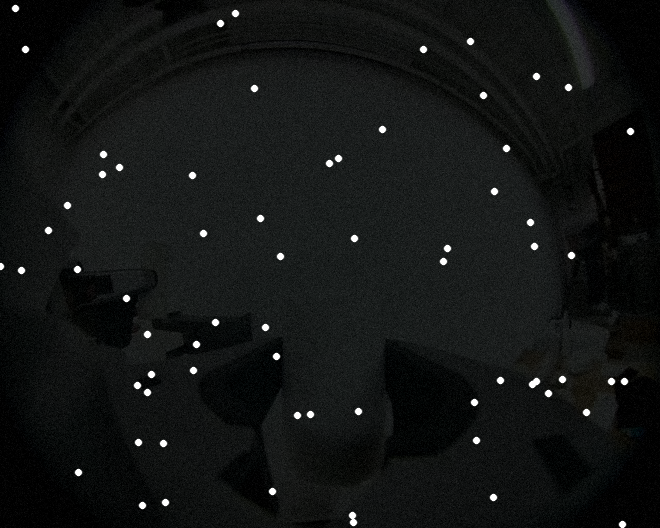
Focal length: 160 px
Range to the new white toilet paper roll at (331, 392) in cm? roughly 6.6 centimeters
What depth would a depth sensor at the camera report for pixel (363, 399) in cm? roughly 6.8 centimeters
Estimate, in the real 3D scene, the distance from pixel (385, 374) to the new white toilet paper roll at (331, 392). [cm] roughly 3.5 centimeters
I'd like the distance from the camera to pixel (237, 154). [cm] roughly 33.2 centimeters
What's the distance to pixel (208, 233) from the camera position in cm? roughly 29.4 centimeters
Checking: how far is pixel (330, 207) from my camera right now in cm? roughly 33.7 centimeters
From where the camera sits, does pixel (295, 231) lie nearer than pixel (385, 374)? nope
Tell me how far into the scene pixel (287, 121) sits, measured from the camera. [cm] roughly 35.9 centimeters
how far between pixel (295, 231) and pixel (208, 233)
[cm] roughly 20.2 centimeters
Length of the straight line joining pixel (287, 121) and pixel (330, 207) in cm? roughly 32.5 centimeters
